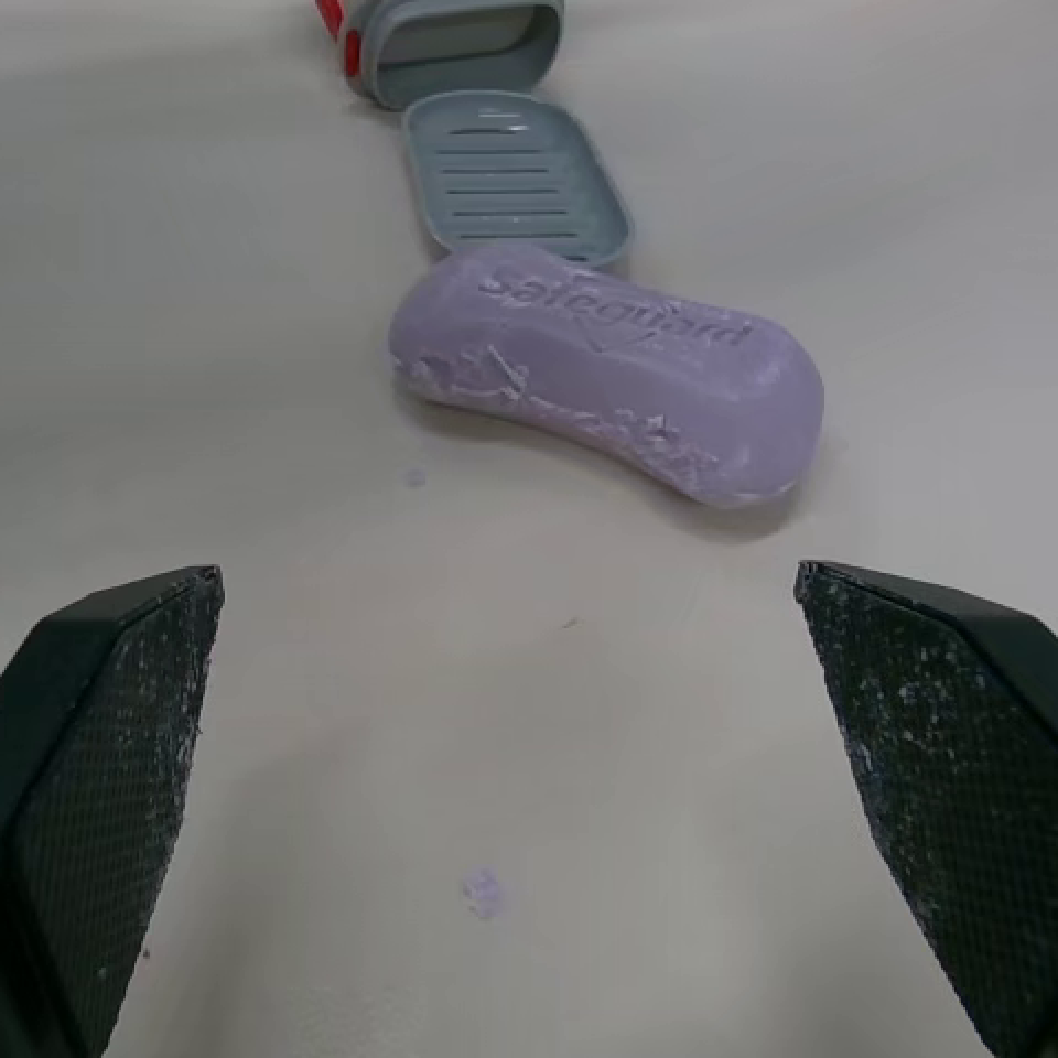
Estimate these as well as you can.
How long is it, the purple soap bar? Answer in centimeters. Format: JSON
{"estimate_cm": 8.3}
What's the minimum gripper opening that fits around the purple soap bar? Answer in centimeters. Format: JSON
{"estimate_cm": 3.2}
